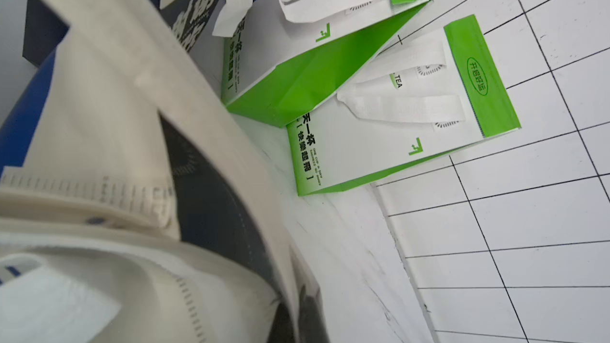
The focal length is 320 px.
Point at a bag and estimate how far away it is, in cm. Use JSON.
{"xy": [424, 103], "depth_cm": 33.1}
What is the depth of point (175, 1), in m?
0.208
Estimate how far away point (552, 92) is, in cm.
41.4
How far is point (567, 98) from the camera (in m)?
0.405
